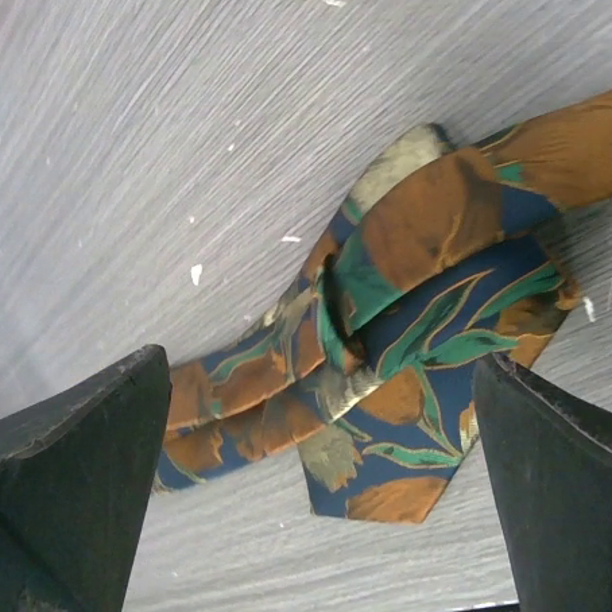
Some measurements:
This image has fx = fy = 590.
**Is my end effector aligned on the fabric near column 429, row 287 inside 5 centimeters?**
Yep

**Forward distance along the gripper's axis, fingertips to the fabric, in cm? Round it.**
4 centimeters

